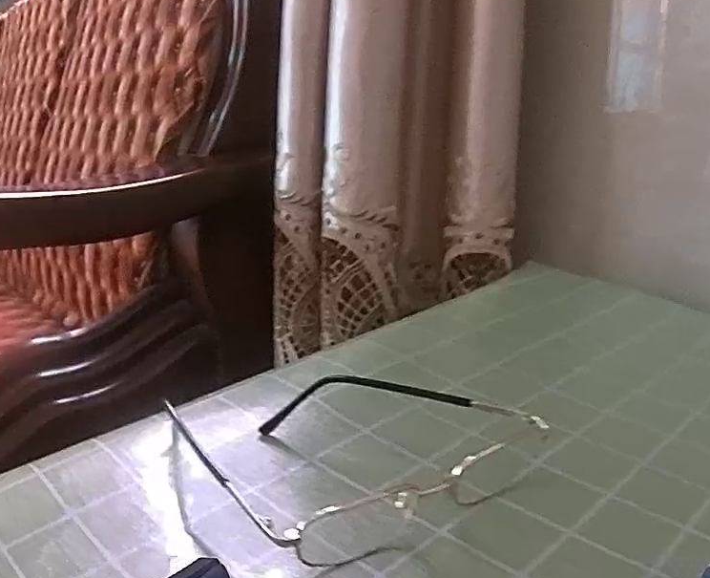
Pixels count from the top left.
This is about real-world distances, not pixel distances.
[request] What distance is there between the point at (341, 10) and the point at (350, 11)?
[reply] 0.009 m
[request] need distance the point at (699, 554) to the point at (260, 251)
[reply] About 0.559 m.
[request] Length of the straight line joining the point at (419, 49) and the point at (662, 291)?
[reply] It comes to 0.302 m.
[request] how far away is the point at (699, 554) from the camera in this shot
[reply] Maybe 0.244 m.
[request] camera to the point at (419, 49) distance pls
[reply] That's 0.608 m.
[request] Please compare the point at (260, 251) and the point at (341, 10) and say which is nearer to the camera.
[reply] The nearer one is the point at (341, 10).
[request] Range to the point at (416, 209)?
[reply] 0.647 m, roughly.
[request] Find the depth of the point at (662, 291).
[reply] Depth: 0.580 m.
